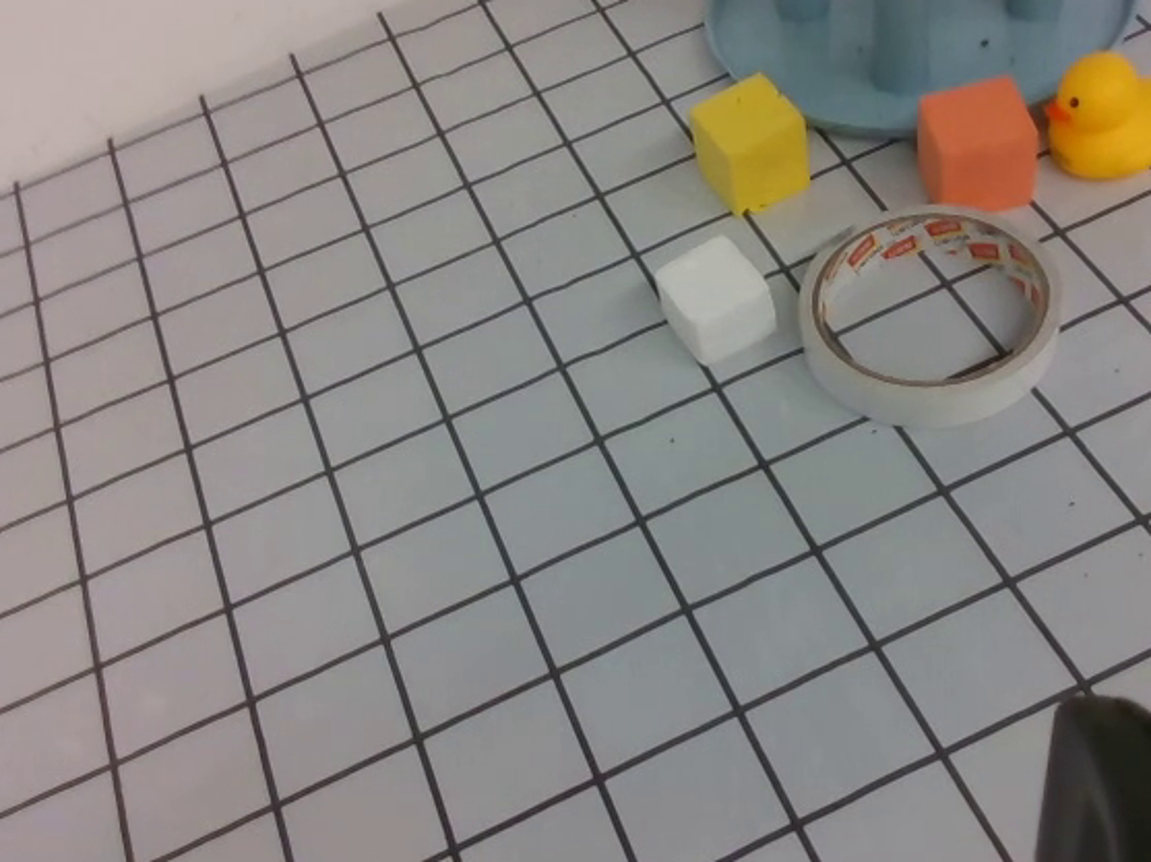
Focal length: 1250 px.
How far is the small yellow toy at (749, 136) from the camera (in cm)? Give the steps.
True size ≈ 4.8 cm
Edge pixels: (727, 90), (778, 198)
Apparent size = √((778 - 727)² + (198 - 90)²) = 119 px
Distance from the camera = focal length × true size / apparent size = 1250 × 4.8 / 119 = 50.4 cm
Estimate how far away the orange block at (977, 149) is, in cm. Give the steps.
True size ≈ 4.7 cm
Edge pixels: (977, 83), (977, 207)
Apparent size = 207 - 83 = 124 px
Distance from the camera = focal length × true size / apparent size = 1250 × 4.7 / 124 = 47.4 cm
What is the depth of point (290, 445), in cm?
49.0
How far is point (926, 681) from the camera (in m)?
0.391
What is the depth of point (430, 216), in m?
0.555
